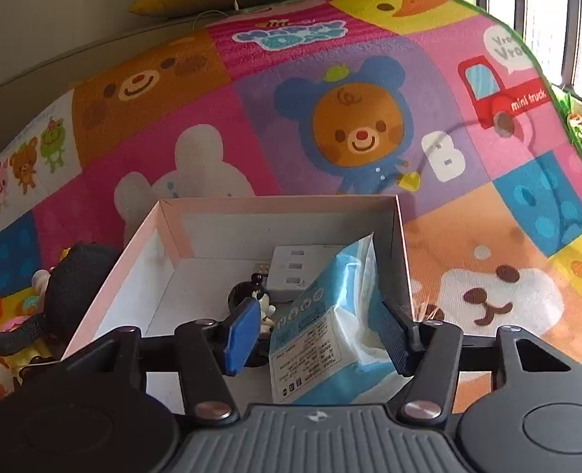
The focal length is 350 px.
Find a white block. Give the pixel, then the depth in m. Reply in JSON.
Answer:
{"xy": [298, 269], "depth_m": 0.274}

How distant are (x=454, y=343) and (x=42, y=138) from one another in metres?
0.472

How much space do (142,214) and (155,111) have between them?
0.106 m

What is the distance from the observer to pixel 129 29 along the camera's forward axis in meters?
0.900

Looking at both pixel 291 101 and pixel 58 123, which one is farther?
pixel 58 123

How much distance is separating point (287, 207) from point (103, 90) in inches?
10.99

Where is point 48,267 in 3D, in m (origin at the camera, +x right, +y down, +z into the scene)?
(-0.278, 0.037, 0.337)

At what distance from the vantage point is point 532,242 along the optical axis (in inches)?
11.09

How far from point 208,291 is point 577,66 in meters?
2.661

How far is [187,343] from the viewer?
8.3 cm

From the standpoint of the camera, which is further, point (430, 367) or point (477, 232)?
point (477, 232)

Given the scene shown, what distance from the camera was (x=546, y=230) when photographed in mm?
286

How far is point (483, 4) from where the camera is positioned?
2.317 metres

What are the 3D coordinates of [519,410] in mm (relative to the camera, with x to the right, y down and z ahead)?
(41, 33, 50)

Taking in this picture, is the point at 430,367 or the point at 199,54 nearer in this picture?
the point at 430,367

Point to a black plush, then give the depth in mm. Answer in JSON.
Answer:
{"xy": [69, 281], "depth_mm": 224}

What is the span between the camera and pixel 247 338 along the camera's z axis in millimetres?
115

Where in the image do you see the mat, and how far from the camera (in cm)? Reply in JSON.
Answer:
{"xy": [526, 210], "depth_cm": 29.9}

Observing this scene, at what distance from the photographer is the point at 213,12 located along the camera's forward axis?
0.760m

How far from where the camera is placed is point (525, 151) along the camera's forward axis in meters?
0.312

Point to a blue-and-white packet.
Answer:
(331,329)

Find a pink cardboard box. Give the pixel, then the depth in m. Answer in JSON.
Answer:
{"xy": [131, 252], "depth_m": 0.246}
